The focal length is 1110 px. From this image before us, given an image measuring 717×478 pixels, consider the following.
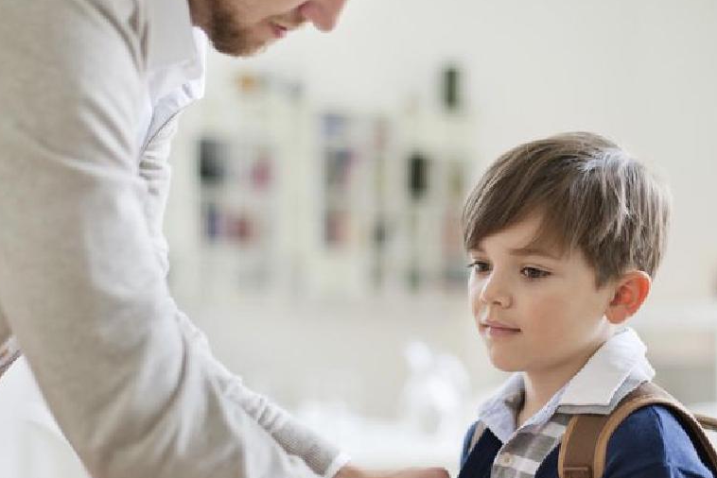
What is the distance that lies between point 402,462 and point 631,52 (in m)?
4.01

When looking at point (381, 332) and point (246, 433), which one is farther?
point (381, 332)

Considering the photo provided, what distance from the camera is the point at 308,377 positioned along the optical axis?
5.73 m

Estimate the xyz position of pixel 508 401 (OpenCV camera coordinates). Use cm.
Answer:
(20, 21, 147)

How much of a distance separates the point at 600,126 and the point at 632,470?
5.76 meters

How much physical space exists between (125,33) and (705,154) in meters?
6.29

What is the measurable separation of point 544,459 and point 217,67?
4.48 meters

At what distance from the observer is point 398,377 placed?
596cm

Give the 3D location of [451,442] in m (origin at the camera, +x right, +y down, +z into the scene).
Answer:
(0.32, 0.71, 3.84)

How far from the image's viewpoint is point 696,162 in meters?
6.83

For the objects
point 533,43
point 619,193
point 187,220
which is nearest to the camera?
point 619,193

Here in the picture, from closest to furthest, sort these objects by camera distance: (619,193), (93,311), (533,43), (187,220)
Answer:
(93,311), (619,193), (187,220), (533,43)

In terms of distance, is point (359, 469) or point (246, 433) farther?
point (359, 469)

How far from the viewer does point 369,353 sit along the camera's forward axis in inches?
232

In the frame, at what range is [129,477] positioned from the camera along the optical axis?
96 centimetres

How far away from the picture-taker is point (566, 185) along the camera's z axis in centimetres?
135

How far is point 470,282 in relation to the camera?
1445mm

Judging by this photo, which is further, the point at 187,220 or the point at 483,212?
the point at 187,220

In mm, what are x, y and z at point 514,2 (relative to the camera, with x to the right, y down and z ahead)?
(909, -1385, 6513)

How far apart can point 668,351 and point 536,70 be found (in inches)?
71.8

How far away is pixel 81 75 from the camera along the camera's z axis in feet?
3.10

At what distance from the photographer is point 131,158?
1008 millimetres

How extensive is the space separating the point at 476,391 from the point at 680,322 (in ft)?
3.96
